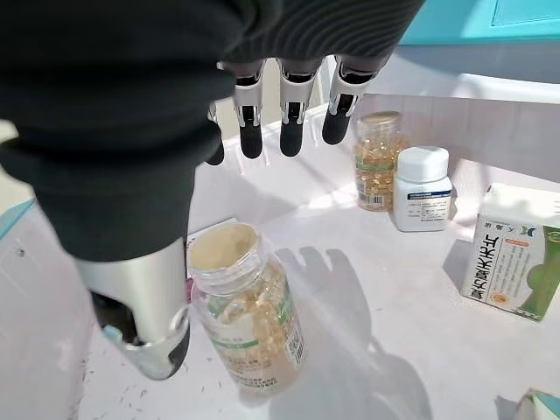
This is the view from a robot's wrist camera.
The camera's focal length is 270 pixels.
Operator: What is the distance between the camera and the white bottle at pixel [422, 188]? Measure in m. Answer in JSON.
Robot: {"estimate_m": 0.227}
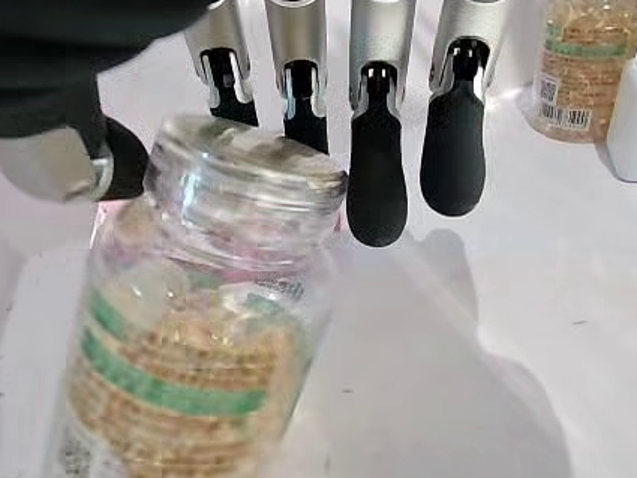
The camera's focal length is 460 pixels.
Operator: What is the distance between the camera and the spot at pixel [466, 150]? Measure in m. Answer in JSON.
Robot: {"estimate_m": 0.092}
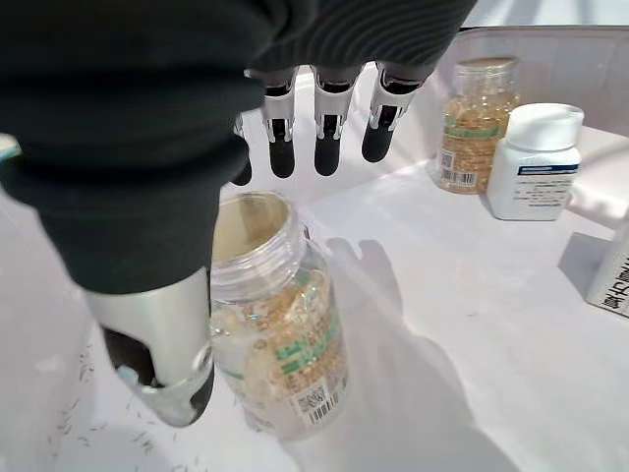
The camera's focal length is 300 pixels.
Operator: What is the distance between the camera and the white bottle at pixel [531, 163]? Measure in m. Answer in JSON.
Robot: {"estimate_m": 0.187}
